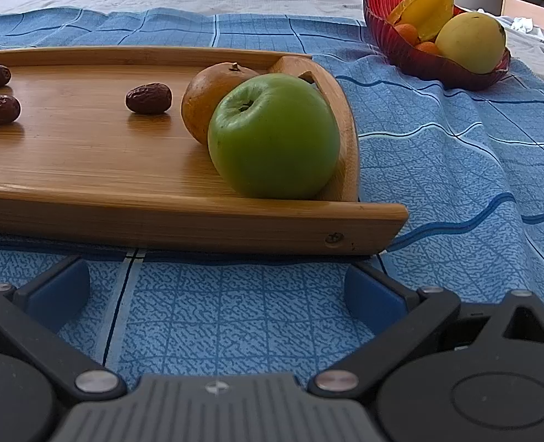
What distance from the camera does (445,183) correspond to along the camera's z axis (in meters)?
0.223

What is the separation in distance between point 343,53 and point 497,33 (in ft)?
0.630

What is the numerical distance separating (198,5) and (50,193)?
747 millimetres

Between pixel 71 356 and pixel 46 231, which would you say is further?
pixel 46 231

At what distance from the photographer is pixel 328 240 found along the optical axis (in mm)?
173

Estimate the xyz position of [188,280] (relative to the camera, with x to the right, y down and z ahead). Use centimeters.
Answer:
(-3.2, 2.4, 16.0)

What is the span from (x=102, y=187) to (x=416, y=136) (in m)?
0.209

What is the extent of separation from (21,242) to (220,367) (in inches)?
4.18

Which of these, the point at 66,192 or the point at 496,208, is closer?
the point at 66,192

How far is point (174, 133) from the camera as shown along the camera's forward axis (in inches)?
9.65

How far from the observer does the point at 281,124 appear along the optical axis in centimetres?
15.8

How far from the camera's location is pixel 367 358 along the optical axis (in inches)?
2.61

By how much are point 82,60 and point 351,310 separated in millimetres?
337

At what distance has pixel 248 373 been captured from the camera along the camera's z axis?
0.127 metres

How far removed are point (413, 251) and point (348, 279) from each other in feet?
0.169

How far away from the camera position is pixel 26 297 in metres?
0.090

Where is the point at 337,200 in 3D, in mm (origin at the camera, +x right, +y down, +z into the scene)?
(28, -8, 176)

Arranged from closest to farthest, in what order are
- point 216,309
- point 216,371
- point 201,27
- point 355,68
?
point 216,371
point 216,309
point 355,68
point 201,27

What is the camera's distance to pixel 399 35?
0.423 meters

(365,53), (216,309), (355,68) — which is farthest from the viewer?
(365,53)

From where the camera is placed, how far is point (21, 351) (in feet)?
0.196

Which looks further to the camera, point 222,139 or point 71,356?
point 222,139

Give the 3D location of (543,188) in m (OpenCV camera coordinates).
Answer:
(0.197, -0.016, 0.249)
